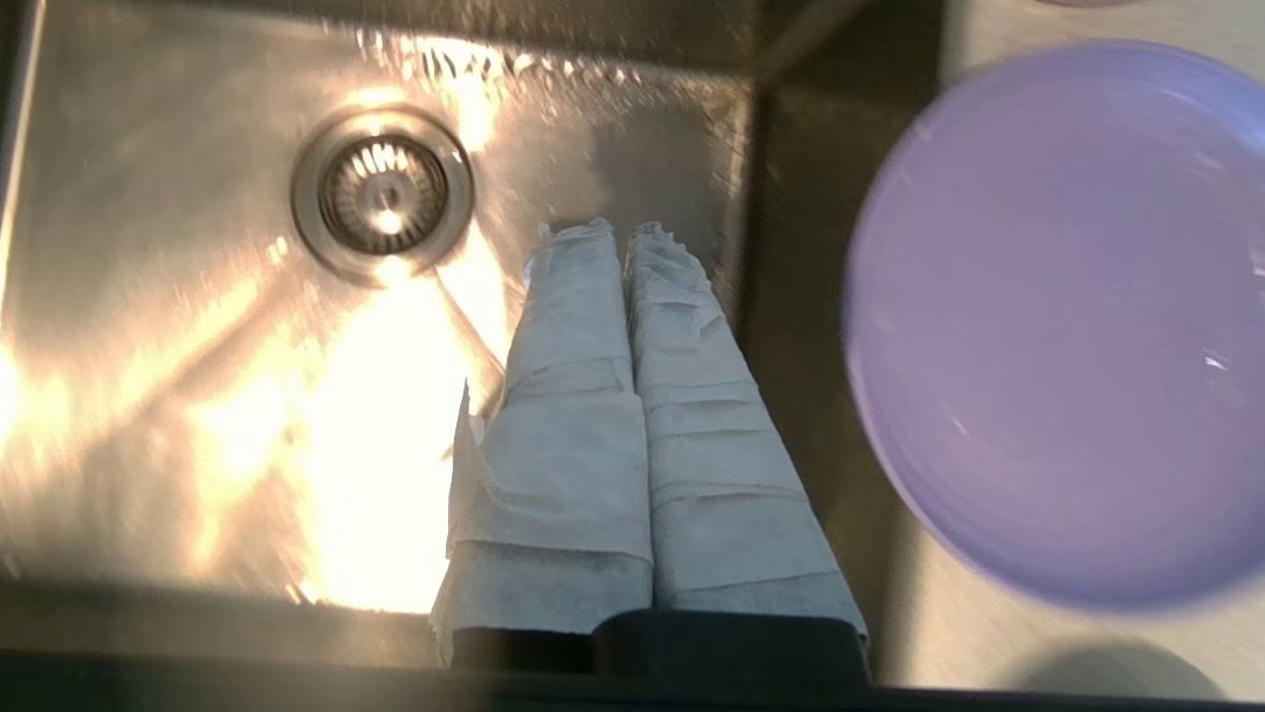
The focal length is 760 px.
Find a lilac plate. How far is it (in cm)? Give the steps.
Pixel: (1079, 326)
Endpoints: (1066, 46), (1066, 604)
Span in pixels = 604 - 46 = 558 px
Real span: about 20.2 cm
Distance from the camera = focal length * real span / span in pixels = 760 * 20.2 / 558 = 27.5 cm
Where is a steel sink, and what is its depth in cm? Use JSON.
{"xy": [144, 361], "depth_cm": 48.2}
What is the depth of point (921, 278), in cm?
27.5
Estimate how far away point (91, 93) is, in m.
0.492
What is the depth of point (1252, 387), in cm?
28.1
